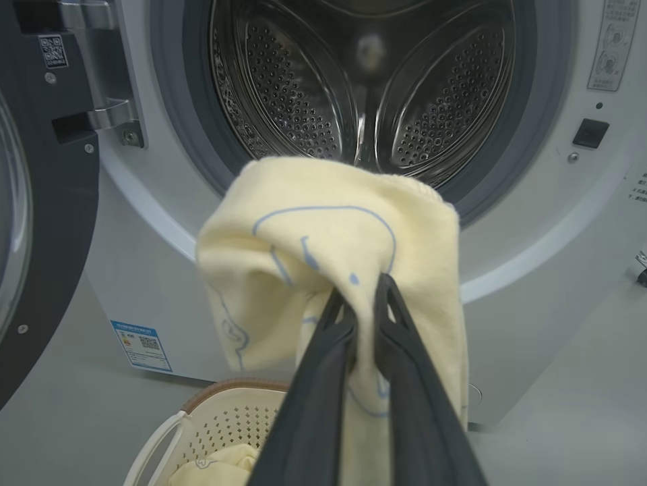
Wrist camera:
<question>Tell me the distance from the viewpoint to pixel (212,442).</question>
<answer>40.6 centimeters.</answer>
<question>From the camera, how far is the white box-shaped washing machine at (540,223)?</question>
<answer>29.3 centimeters.</answer>
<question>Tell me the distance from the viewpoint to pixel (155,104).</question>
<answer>30.4 centimeters.</answer>
